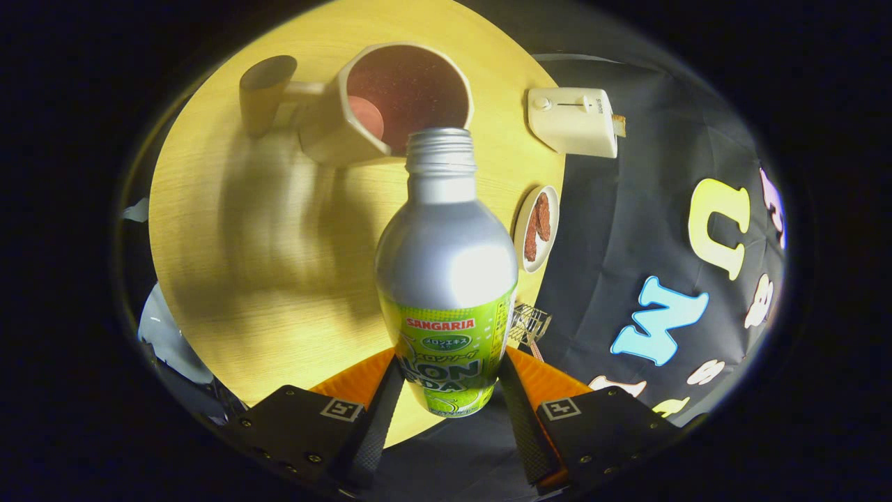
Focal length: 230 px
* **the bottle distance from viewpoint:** 7.7 centimetres
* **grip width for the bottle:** 5.7 centimetres
